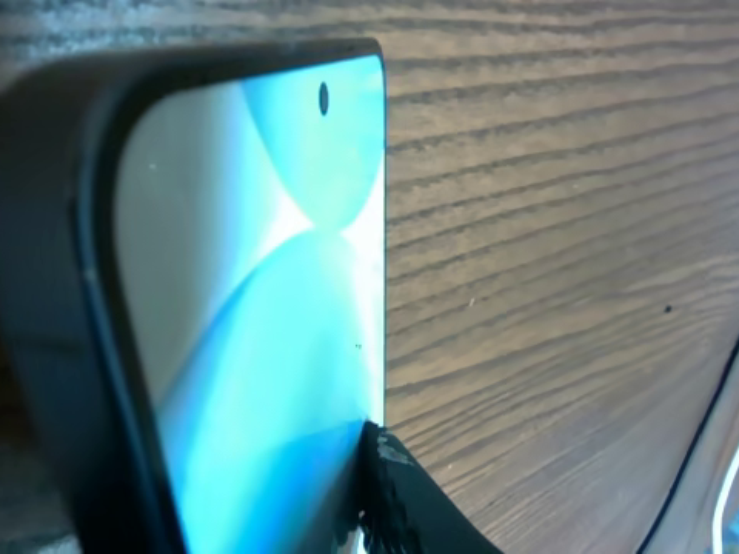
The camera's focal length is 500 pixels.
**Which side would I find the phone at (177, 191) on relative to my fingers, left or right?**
That's left.

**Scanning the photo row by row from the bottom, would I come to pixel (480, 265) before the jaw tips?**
No.

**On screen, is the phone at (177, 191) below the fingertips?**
No.

